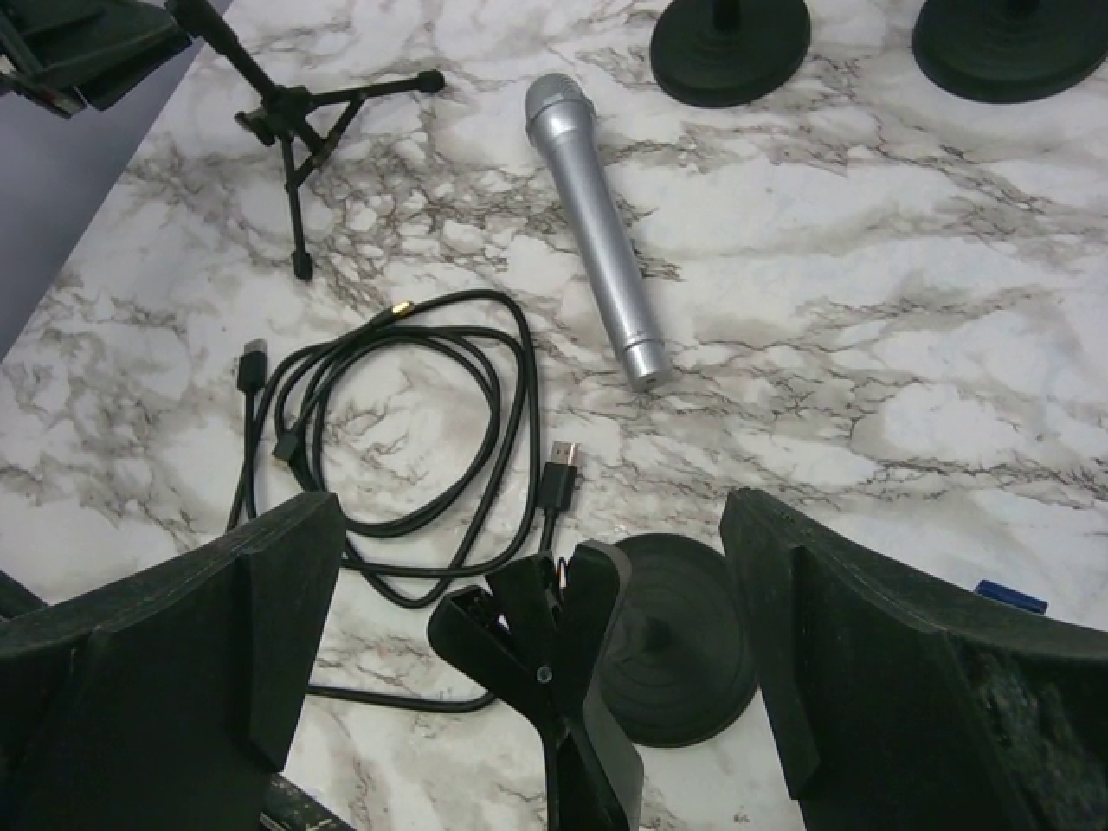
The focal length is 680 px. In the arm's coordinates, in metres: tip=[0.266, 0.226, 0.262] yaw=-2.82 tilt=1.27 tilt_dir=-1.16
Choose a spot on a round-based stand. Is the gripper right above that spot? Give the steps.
Round-based stand: pixel (679, 682)
Spot straight below the gripper: (672, 615)
Error right in the image ≈ 0.001 m
Error up in the image ≈ -0.033 m
Image right, in the arm's axes = (cos(yaw), sin(yaw)) = (cos(-2.82), sin(-2.82)) = (-0.949, -0.316)
Image up, in the arm's axes = (-sin(yaw), cos(yaw)) = (0.316, -0.949)
Move = error right · image right + error up · image up = 0.001 · (-0.949, -0.316) + (-0.033) · (0.316, -0.949) = (-0.011, 0.031) m
New position = tip + move = (0.266, 0.226) + (-0.011, 0.031) = (0.255, 0.257) m
Distance to move = √((-0.011)² + 0.031²) = 0.033 m
Lined up (within 0.02 m)? 0.033 ≥ 0.02, so no
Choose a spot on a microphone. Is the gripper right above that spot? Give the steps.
Microphone: pixel (560, 111)
Spot straight below the gripper: (672, 615)
Error right in the image ≈ -0.044 m
Error up in the image ≈ 0.320 m
Image right, in the arm's axes = (cos(yaw), sin(yaw)) = (cos(-2.82), sin(-2.82)) = (-0.949, -0.316)
Image up, in the arm's axes = (-sin(yaw), cos(yaw)) = (0.316, -0.949)
Move = error right · image right + error up · image up = -0.044 · (-0.949, -0.316) + 0.320 · (0.316, -0.949) = (0.143, -0.290) m
New position = tip + move = (0.266, 0.226) + (0.143, -0.290) = (0.409, -0.064) m
Distance to move = √(0.143² + (-0.290)²) = 0.323 m
Lined up (within 0.02 m)? 0.323 ≥ 0.02, so no
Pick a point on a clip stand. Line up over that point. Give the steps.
Clip stand: pixel (721, 52)
Spot straight below the gripper: (672, 615)
Error right in the image ≈ 0.064 m
Error up in the image ≈ 0.367 m
Image right, in the arm's axes = (cos(yaw), sin(yaw)) = (cos(-2.82), sin(-2.82)) = (-0.949, -0.316)
Image up, in the arm's axes = (-sin(yaw), cos(yaw)) = (0.316, -0.949)
Move = error right · image right + error up · image up = 0.064 · (-0.949, -0.316) + 0.367 · (0.316, -0.949) = (0.055, -0.369) m
New position = tip + move = (0.266, 0.226) + (0.055, -0.369) = (0.321, -0.143) m
Distance to move = √(0.055² + (-0.369)²) = 0.373 m
Lined up before the move (within 0.02 m)? 0.373 ≥ 0.02, so no
